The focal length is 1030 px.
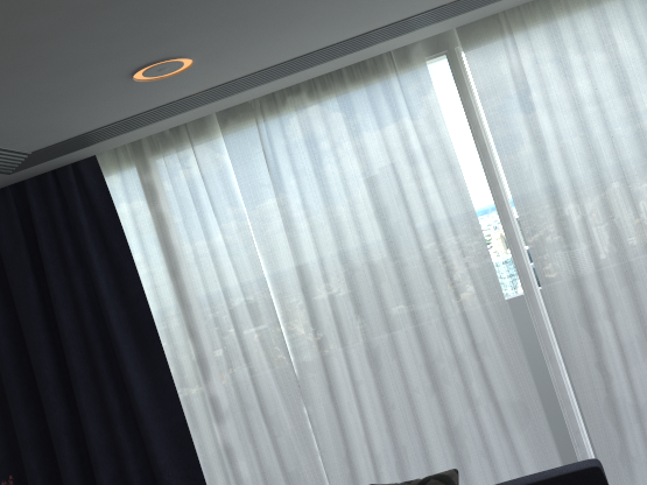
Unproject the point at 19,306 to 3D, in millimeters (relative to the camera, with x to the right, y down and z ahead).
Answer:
(-1566, 325, 5365)

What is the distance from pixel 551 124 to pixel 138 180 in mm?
2137

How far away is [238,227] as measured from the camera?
17.2ft

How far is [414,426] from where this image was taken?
5.06 meters

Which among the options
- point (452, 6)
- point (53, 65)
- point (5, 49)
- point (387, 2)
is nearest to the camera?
point (5, 49)

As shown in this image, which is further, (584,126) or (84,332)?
(84,332)

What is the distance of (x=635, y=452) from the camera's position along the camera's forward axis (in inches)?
190

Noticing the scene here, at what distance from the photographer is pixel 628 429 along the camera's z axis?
4.83 meters

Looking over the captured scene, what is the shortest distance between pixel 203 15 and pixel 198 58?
0.53 m

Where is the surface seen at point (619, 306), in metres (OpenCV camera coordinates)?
(1.41, 0.30, 4.86)

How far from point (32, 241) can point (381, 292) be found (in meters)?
1.87

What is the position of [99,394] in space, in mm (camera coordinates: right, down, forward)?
(-1142, 775, 5324)

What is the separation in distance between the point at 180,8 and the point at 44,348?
8.23ft

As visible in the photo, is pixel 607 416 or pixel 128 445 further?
pixel 128 445

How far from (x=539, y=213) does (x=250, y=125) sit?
1.52 meters

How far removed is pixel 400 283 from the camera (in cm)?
504

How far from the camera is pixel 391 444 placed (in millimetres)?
5074

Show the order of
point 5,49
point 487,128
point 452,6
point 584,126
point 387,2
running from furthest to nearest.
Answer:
1. point 487,128
2. point 584,126
3. point 452,6
4. point 387,2
5. point 5,49

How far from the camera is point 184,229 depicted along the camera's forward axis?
5.32 m

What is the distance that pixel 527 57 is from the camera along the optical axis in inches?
194

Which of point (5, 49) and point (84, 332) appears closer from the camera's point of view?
point (5, 49)

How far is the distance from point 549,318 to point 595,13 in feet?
4.93

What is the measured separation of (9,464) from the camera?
5424 mm
